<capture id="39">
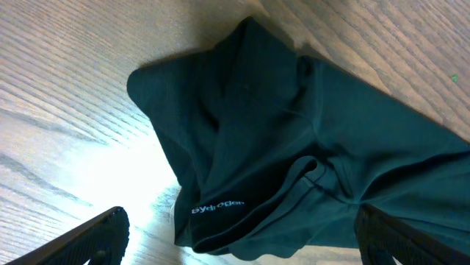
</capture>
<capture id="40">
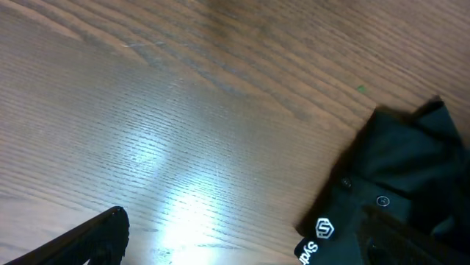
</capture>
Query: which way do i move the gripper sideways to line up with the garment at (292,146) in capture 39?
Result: right
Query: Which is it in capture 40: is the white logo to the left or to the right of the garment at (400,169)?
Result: left
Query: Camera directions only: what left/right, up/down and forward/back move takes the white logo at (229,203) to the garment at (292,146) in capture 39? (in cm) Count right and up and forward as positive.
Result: 6.8, 6.3, -0.3
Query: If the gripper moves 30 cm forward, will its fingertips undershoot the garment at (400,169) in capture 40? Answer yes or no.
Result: no
